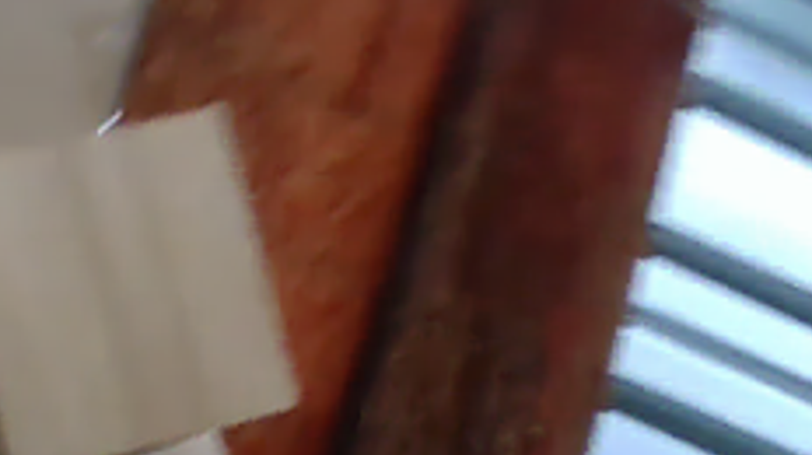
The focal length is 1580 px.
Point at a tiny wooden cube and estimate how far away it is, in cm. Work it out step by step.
Pixel: (78, 246)
Endpoints: (53, 144), (136, 451)
Size in pixels = √((136 − 53)² + (451 − 144)²) = 318 px
True size ≈ 5.4 cm
Depth = focal length × true size / size in pixels = 1580 × 5.4 / 318 = 26.8 cm
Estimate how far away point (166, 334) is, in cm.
27.0
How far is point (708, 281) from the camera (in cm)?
35.4
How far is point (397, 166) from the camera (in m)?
0.344
